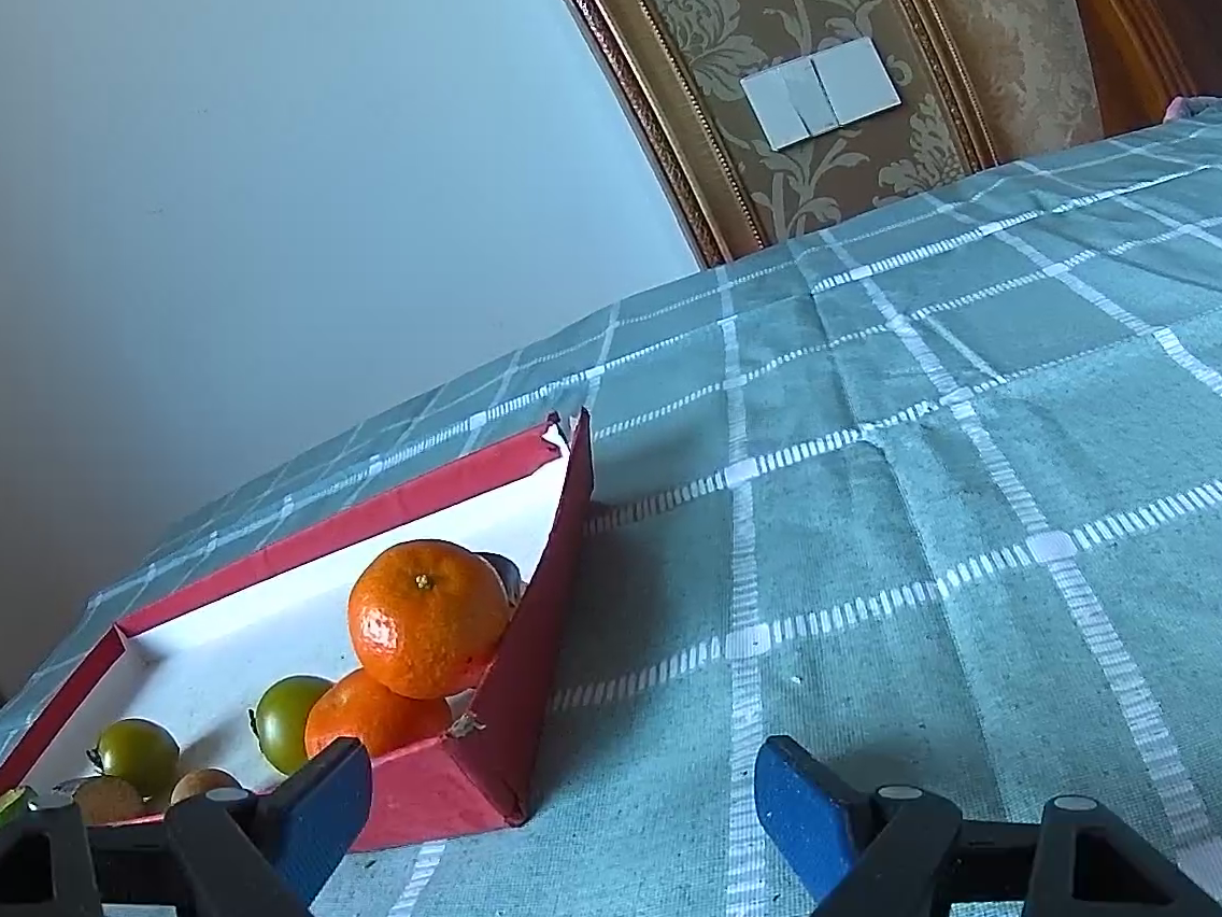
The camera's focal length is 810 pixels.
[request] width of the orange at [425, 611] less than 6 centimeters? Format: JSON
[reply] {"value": true}
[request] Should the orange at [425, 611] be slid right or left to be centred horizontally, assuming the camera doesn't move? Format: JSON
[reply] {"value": "right"}
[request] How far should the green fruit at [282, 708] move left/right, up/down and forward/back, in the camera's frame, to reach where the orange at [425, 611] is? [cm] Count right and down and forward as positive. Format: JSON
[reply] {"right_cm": 5.6, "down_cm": -3.5, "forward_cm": -4.4}
